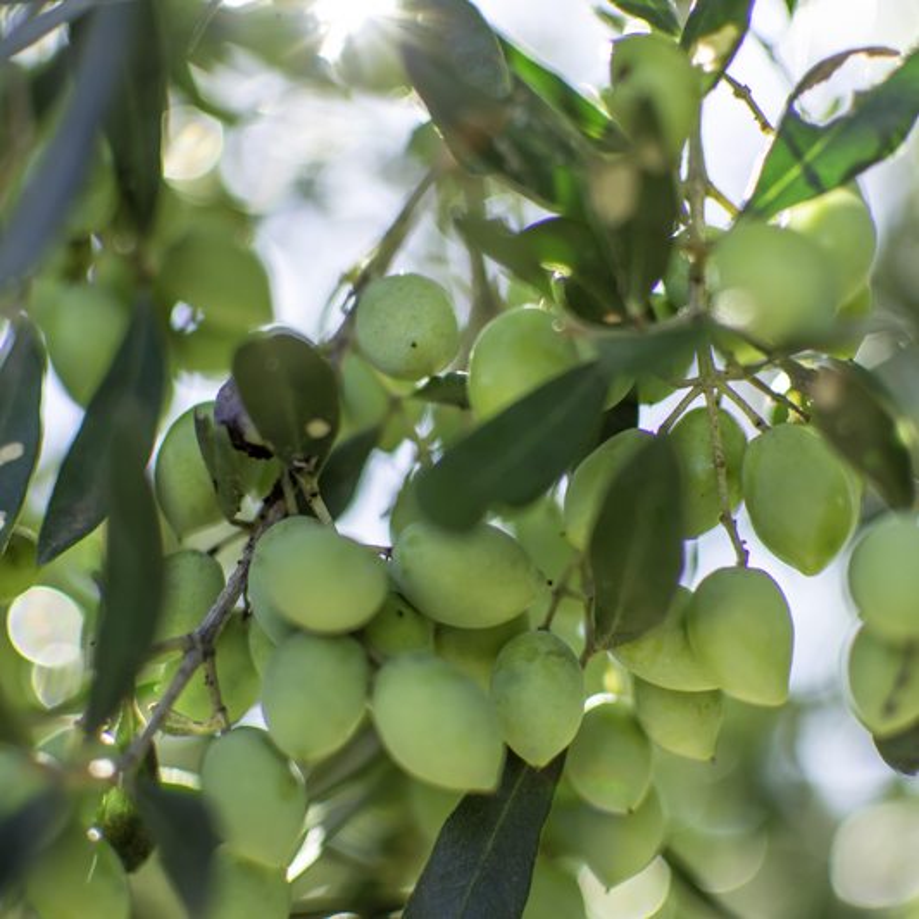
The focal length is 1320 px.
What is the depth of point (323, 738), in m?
0.18
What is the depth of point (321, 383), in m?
0.20
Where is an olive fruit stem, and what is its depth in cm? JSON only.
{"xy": [202, 640], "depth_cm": 19.3}
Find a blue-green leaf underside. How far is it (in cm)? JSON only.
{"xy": [100, 431], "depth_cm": 20.9}
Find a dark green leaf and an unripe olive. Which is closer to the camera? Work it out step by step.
Dark green leaf: at (125, 571), depth ≈ 16.8 cm
Unripe olive: at (464, 575), depth ≈ 19.2 cm
Comparison: 16.8 < 19.2
Answer: dark green leaf
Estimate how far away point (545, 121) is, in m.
0.20
